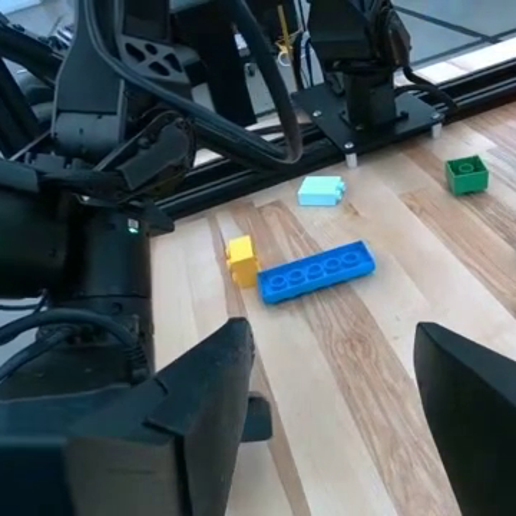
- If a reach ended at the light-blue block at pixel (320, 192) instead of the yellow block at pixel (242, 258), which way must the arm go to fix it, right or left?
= left
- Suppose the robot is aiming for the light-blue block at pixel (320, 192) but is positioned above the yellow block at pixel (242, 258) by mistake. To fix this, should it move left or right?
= right
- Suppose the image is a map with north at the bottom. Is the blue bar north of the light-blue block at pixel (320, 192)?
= yes
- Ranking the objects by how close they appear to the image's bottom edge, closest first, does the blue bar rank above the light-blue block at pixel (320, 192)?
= yes
